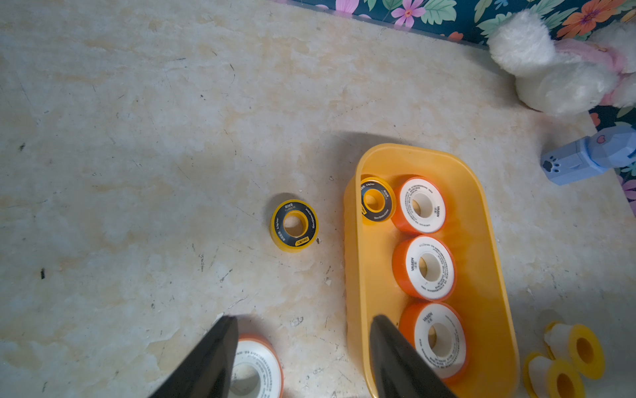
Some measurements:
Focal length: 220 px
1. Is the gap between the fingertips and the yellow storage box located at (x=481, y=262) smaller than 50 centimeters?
Yes
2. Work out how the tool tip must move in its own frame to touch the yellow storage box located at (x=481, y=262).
19.3 centimeters to the right / 8.3 centimeters down / 12.9 centimeters forward
